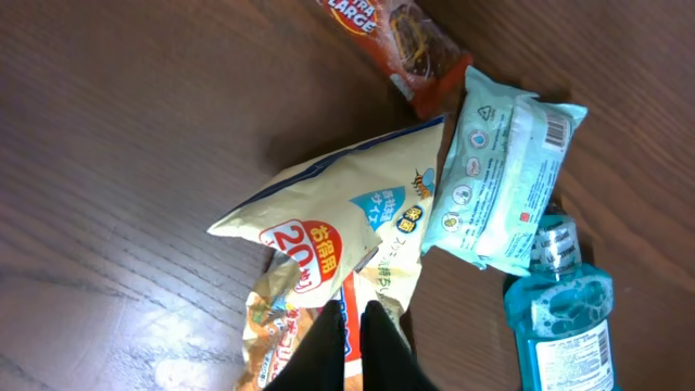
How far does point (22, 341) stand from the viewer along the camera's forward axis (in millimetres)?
203

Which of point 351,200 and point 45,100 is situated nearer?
point 351,200

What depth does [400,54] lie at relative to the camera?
206mm

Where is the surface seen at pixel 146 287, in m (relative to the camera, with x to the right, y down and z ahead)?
(-0.124, 0.055, 0.212)

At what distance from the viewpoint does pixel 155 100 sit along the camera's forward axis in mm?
200

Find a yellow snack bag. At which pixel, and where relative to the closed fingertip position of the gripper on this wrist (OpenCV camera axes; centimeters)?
(327, 218), offset (-0.9, -2.3, 6.3)

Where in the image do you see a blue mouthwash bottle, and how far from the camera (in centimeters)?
[559,327], 23.4 centimeters

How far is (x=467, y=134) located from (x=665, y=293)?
231mm

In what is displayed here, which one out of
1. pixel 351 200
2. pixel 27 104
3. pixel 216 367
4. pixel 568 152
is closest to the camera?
pixel 351 200

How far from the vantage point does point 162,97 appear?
201 millimetres

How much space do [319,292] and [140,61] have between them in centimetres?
16.3

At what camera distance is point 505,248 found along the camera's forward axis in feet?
0.739

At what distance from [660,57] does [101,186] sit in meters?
0.390

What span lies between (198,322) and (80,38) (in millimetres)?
175

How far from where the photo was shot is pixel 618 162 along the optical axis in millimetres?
263

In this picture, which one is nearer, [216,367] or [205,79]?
[205,79]

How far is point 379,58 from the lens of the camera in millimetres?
209

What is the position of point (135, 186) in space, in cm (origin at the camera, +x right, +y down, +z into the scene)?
(-12.5, -0.5, 20.4)

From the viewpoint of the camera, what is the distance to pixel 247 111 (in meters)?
0.210

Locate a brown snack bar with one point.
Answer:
[396,34]

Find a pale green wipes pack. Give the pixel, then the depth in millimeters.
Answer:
(500,179), 215 millimeters
